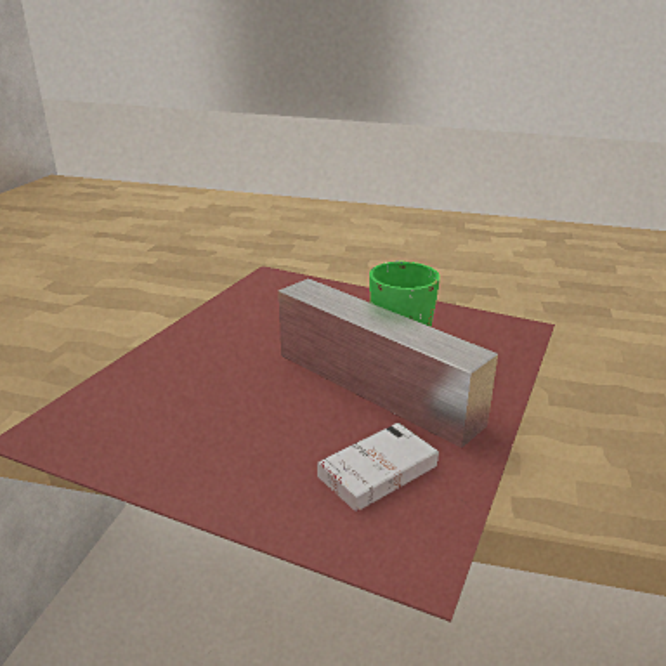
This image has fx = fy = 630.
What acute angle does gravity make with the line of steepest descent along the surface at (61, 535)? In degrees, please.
0
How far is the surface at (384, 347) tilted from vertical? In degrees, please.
1
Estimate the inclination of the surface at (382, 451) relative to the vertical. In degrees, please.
90
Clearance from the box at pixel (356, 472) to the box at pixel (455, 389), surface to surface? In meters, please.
0.017
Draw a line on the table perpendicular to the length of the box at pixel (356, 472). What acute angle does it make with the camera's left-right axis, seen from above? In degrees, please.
53
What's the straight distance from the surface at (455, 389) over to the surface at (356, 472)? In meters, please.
0.074
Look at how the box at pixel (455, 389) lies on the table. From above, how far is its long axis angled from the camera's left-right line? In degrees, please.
43
